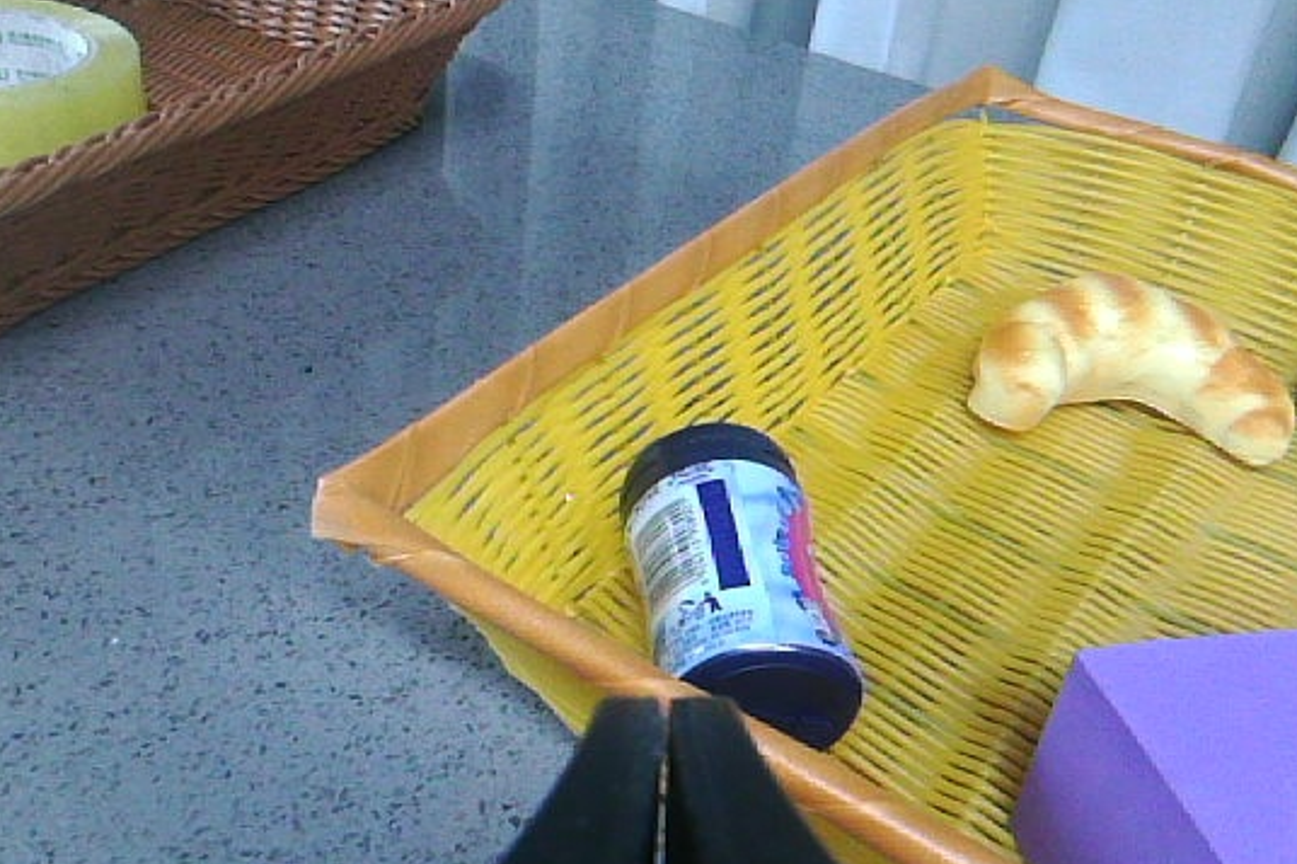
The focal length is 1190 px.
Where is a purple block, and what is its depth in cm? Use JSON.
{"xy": [1230, 790], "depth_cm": 22.8}
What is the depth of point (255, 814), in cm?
27.8
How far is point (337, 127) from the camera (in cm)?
48.9
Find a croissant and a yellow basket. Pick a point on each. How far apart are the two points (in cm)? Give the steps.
Croissant: at (1099, 340), depth ≈ 41.5 cm
Yellow basket: at (826, 315), depth ≈ 41.0 cm
Offset in the image plane ≈ 9.6 cm
Depth offset = 41.5 − 41.0 = 0.5 cm
Straight-line distance = √(offset in the image plane² + depth offset²) = √(9.6² + 0.5²) = 9.6 cm
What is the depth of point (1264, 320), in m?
0.475
